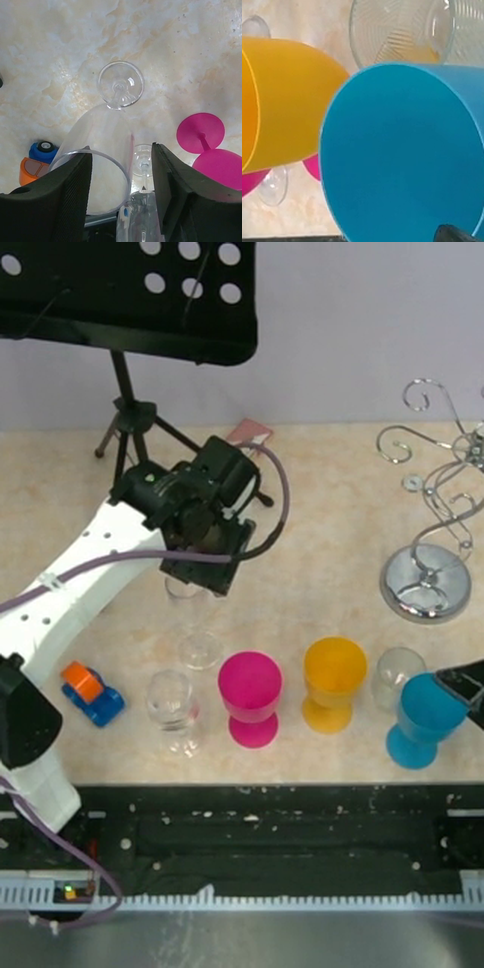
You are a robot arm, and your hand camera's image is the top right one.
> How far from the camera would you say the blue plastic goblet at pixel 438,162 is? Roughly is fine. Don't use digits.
Two hundred fifty millimetres.
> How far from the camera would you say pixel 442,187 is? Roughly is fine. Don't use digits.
Two hundred forty-six millimetres.
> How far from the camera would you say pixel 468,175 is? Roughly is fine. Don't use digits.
Two hundred fifty-nine millimetres.
